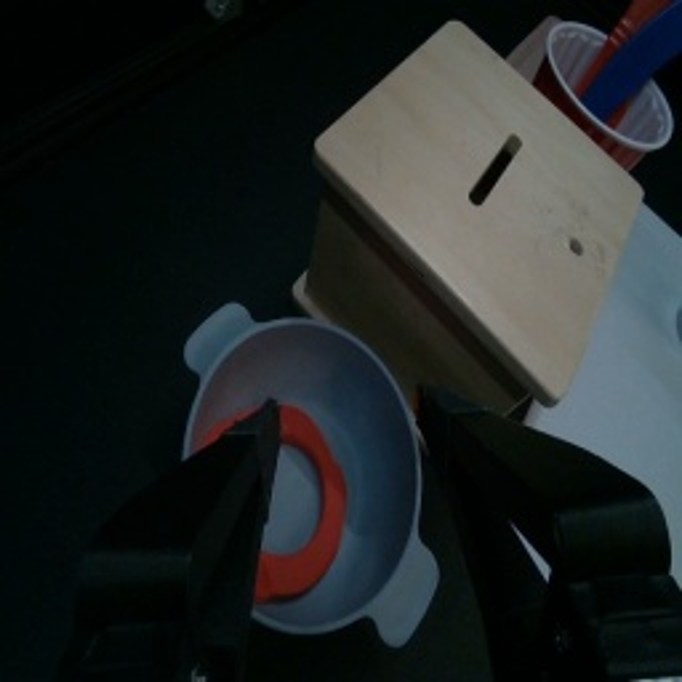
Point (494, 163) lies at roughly 25.1 centimeters from the camera.
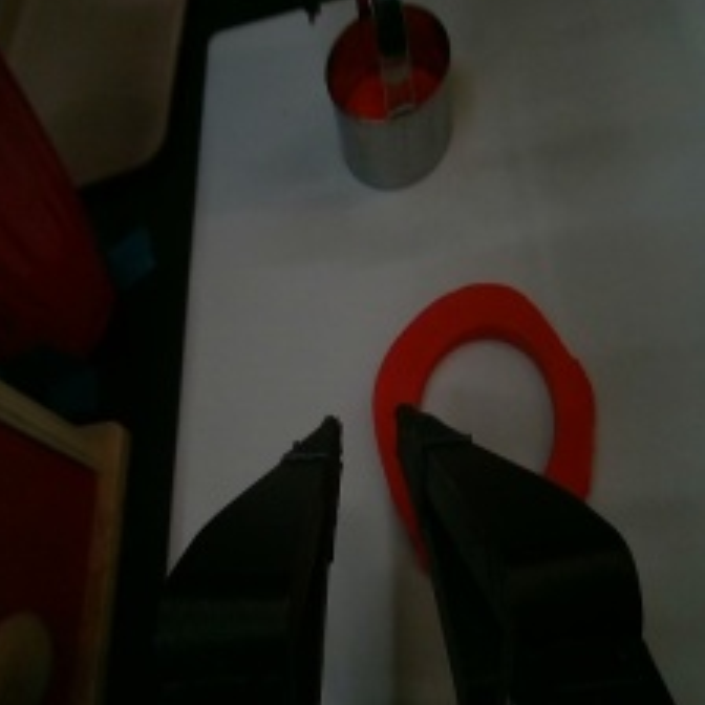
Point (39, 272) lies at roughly 20.0 centimeters from the camera.
